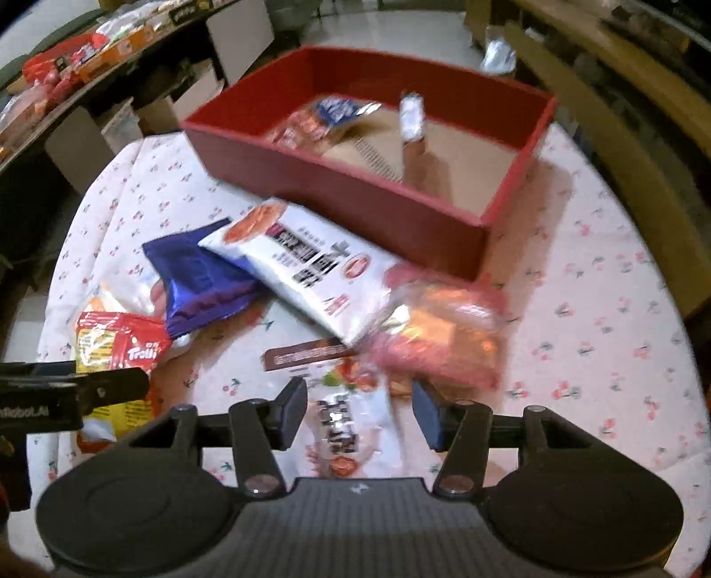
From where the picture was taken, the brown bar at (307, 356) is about 200 mm away.
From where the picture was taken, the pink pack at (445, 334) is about 166 mm away.
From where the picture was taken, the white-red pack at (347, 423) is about 167 mm away.
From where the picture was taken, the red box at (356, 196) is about 189 mm away.
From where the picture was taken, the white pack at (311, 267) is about 198 mm away.
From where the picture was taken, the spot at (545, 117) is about 188 mm away.
